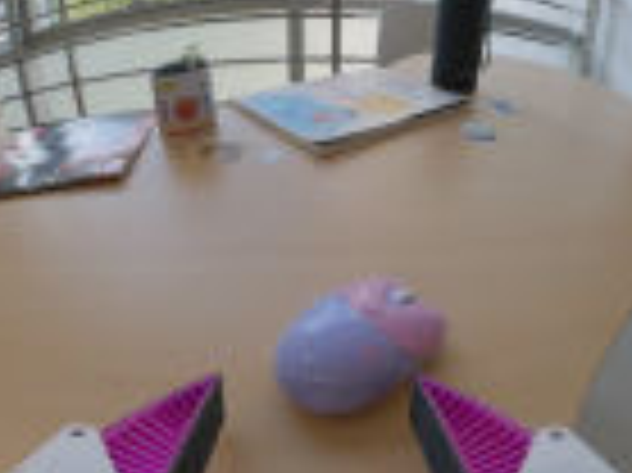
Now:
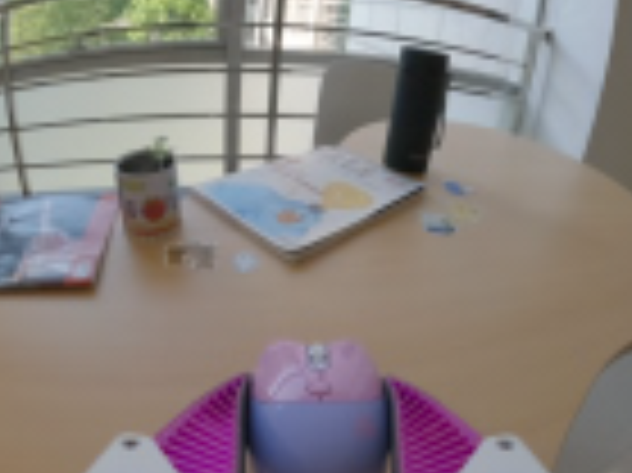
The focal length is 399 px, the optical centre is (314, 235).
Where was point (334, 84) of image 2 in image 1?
[391, 23]
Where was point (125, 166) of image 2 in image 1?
[160, 72]
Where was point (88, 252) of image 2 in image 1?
[121, 152]
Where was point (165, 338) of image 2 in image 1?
[179, 217]
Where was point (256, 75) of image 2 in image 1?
[319, 19]
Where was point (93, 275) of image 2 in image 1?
[122, 169]
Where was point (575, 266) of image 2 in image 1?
[626, 187]
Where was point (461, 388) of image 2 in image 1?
[483, 280]
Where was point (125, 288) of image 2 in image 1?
[151, 179]
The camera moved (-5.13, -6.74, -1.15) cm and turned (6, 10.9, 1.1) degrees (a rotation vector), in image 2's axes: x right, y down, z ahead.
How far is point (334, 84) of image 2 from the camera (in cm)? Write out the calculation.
In image 1: (391, 23)
Lens distortion: too large to triangulate
Estimated depth ≈ 127.1 cm
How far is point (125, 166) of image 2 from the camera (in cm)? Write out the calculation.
In image 1: (160, 72)
Lens distortion: too large to triangulate
Estimated depth ≈ 40.2 cm
